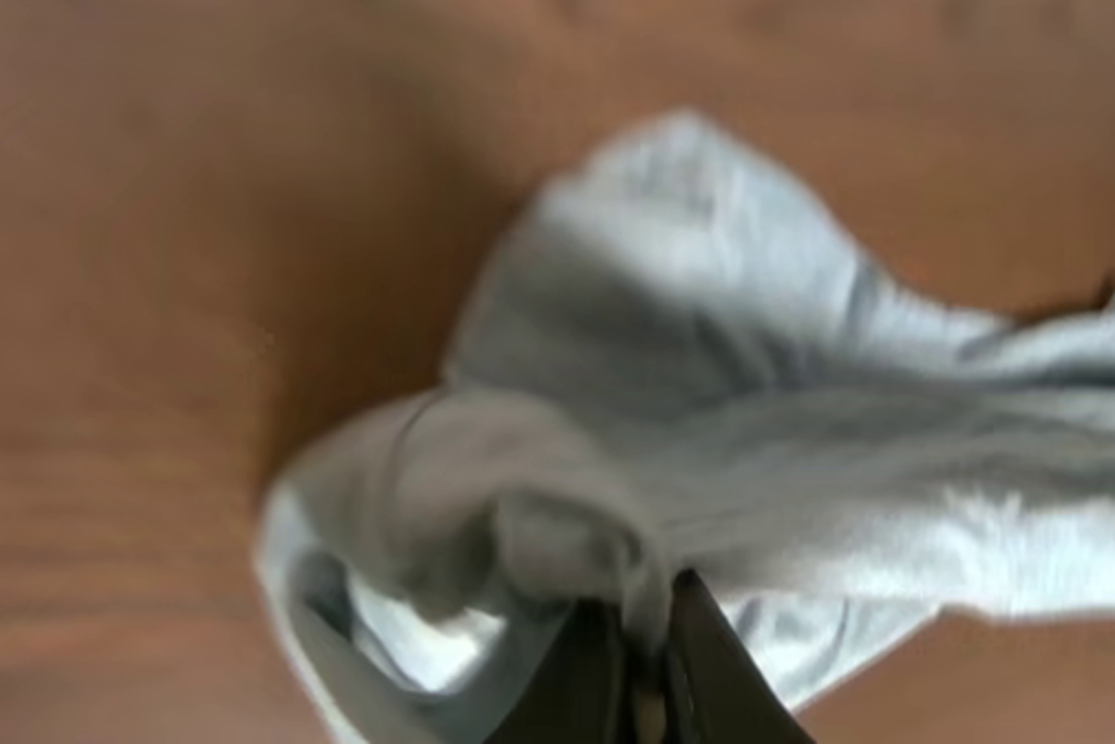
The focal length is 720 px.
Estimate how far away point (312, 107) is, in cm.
27.5
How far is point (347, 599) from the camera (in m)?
0.21
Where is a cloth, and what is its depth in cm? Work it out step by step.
Pixel: (720, 411)
Edges: (766, 161), (824, 690)
Size in pixels = sqrt((824 - 766)^2 + (690 - 161)^2) = 532 px
Physical size ≈ 23.3 cm
Distance = focal length * physical size / size in pixels = 720 * 23.3 / 532 = 31.5 cm
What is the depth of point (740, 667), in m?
0.07
